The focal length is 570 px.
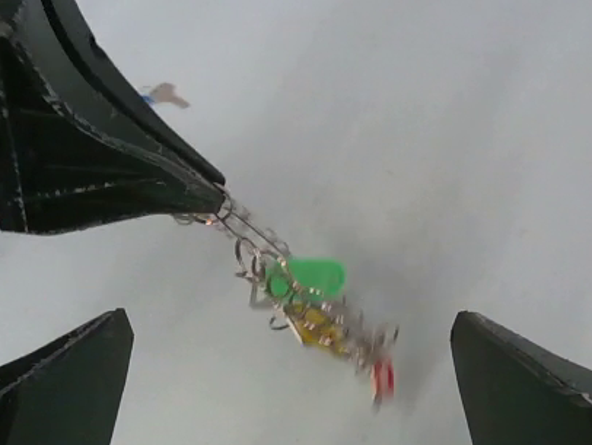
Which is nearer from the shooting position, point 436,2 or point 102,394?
point 102,394

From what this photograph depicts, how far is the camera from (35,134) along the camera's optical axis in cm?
18.5

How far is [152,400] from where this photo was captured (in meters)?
0.395

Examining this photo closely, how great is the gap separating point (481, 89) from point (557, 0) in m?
0.107

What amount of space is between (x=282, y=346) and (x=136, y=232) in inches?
7.10

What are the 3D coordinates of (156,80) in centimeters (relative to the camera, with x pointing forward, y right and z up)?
(59.7, -14.4, 14.5)

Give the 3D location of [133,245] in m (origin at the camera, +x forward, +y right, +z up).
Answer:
(0.481, -0.137, -0.020)

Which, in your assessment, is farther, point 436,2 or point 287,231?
point 436,2

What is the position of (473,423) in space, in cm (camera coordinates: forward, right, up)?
(13.0, 4.1, -4.7)

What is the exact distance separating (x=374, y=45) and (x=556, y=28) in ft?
0.490

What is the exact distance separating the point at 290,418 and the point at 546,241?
0.198 metres

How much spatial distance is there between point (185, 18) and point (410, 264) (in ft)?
1.351

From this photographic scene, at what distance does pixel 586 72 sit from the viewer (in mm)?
427

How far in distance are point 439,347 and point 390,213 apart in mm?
109

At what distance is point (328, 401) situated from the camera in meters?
0.353

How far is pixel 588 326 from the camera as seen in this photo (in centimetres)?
32.7

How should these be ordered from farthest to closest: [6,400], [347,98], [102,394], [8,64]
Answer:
[347,98], [8,64], [102,394], [6,400]

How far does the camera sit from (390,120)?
46.5 cm

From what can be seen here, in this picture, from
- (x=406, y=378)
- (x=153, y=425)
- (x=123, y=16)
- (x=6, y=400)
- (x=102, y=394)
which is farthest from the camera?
(x=123, y=16)

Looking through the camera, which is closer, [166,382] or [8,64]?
[8,64]

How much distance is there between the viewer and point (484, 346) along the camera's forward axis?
0.400 ft

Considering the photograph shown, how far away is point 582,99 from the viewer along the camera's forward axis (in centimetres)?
41.4

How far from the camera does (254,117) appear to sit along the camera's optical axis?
0.518 meters
